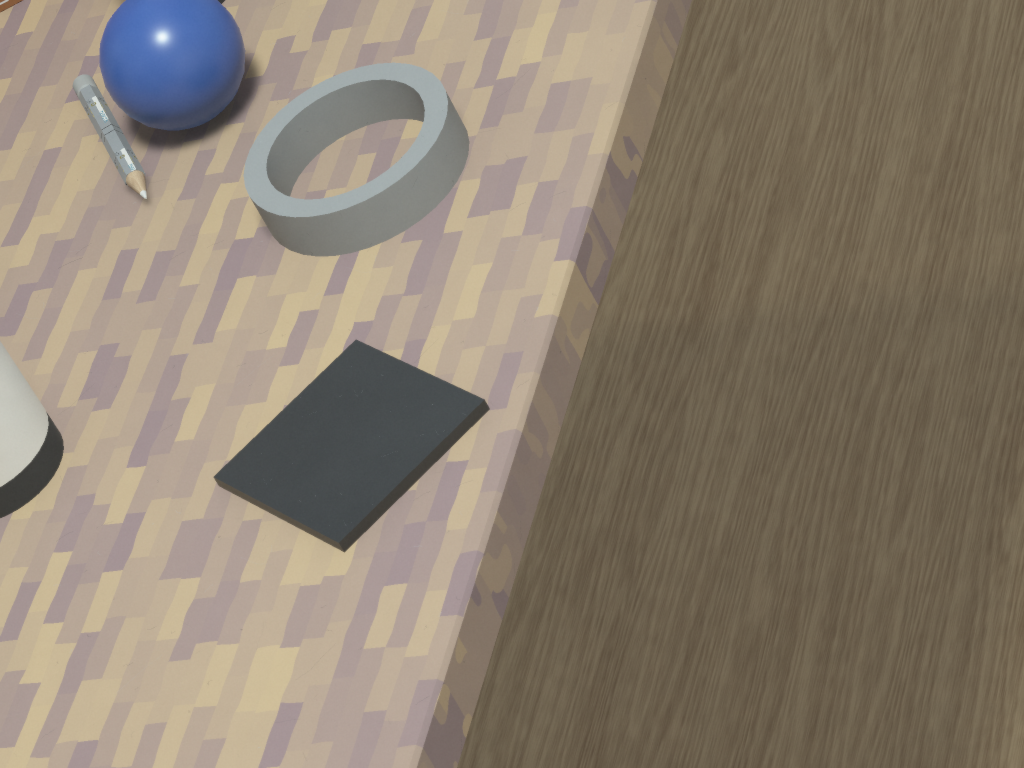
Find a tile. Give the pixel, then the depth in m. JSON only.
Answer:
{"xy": [351, 444], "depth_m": 1.758}

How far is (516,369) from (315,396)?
0.090 m

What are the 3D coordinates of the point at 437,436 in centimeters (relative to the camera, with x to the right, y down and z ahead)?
(-3.0, 2.1, 174.0)

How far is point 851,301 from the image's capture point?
3.117 metres

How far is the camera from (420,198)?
72.98 inches

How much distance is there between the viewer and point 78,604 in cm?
176.3

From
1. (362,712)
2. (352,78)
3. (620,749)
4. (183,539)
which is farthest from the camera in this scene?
(620,749)

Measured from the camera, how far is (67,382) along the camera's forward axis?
1876 mm

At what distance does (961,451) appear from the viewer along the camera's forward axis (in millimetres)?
2959

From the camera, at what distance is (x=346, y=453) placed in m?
1.755

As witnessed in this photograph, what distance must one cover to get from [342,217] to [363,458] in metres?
0.143

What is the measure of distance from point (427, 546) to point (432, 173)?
217 millimetres

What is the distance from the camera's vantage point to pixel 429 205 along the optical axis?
6.096 feet

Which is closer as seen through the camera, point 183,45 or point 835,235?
point 183,45

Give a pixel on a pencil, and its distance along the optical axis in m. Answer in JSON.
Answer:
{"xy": [110, 134], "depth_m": 1.982}

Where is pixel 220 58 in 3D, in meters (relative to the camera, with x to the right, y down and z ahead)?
(-0.132, -0.147, 1.940)

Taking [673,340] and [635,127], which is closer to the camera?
[635,127]

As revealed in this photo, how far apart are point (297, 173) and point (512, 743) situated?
1.072 meters

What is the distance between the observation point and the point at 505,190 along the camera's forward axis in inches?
72.81
